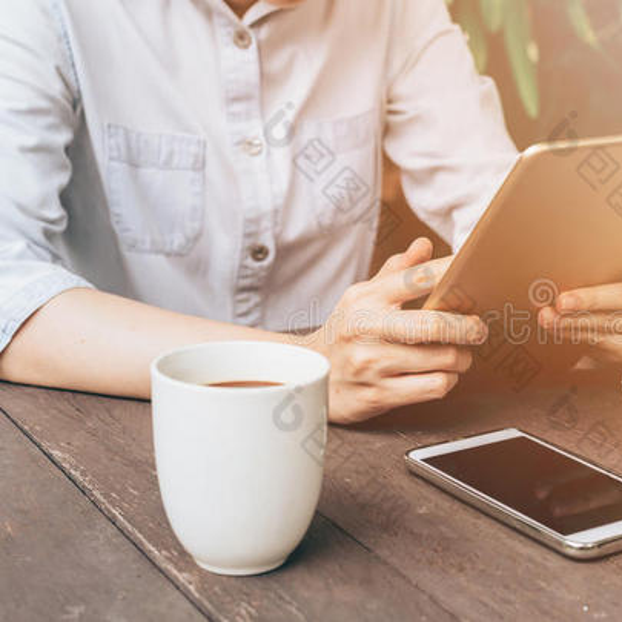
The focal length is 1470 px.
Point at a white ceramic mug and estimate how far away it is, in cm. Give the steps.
Location: (240, 449)
Edge pixels: (240, 341), (240, 572)
Size in the image = 572 - 341 = 231 px
True size ~ 10.3 cm
Depth = focal length * true size / size in the image = 1470 * 10.3 / 231 = 65.5 cm
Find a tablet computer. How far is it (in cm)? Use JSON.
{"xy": [578, 232], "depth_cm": 85.9}
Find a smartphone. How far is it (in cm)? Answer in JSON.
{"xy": [550, 493], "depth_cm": 74.9}
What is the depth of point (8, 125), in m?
0.964
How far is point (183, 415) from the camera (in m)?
0.644
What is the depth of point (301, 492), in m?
0.667
